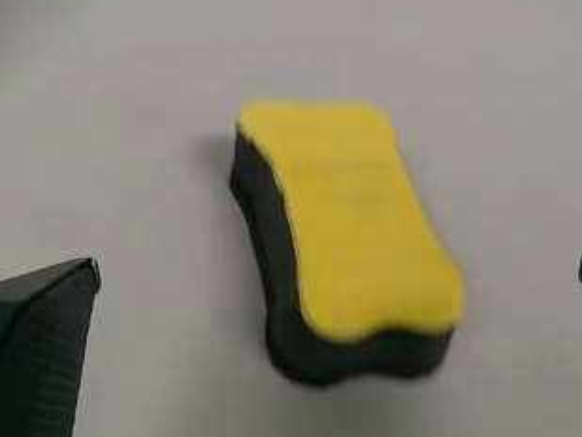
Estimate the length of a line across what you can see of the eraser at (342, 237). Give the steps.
Actual span ~ 3.7 cm
Endpoints: (256, 258), (428, 218)
Span in pixels = sqrt((428 - 256)**2 + (258 - 218)**2) = 177 px
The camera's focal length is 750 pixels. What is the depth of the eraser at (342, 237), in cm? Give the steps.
Depth = focal length * actual span / span in pixels = 750 * 3.7 / 177 = 15.7 cm
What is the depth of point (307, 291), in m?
0.14
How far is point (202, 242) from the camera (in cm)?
16.7
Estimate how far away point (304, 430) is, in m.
0.14
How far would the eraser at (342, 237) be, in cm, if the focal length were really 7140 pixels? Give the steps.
Depth = focal length * actual span / span in pixels = 7140 * 3.7 / 177 = 149.3 cm
